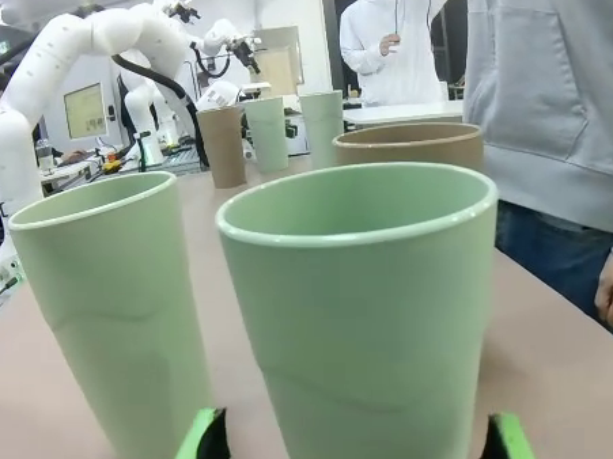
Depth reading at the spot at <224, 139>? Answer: 95.4 centimeters.
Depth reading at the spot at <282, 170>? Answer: 106.8 centimeters.
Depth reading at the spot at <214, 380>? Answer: 35.1 centimeters.
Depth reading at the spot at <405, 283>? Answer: 11.6 centimeters.
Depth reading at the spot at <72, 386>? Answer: 36.1 centimeters.
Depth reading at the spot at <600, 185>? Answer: 53.2 centimeters.
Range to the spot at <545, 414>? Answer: 25.9 centimeters.
